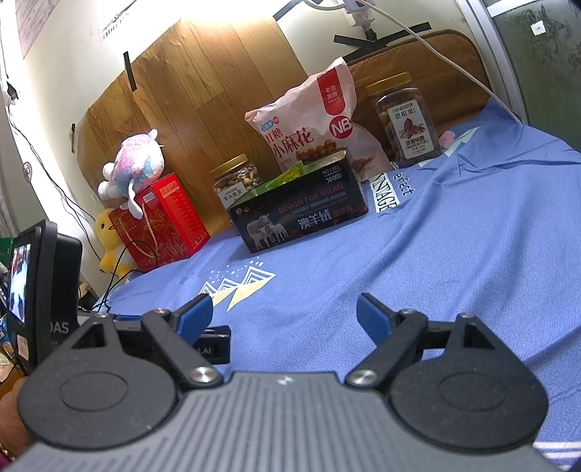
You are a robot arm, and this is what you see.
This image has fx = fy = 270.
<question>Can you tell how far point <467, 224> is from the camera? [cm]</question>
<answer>Roughly 22.4 centimetres</answer>
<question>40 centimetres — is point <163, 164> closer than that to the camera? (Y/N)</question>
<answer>N</answer>
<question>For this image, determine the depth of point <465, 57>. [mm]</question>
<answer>Roughly 381 millimetres</answer>
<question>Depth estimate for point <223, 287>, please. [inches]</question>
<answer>Roughly 15.2 inches</answer>
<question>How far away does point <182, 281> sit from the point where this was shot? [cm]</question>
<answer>Roughly 48.2 centimetres</answer>
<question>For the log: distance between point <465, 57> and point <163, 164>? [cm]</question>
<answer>Roughly 76.2 centimetres</answer>
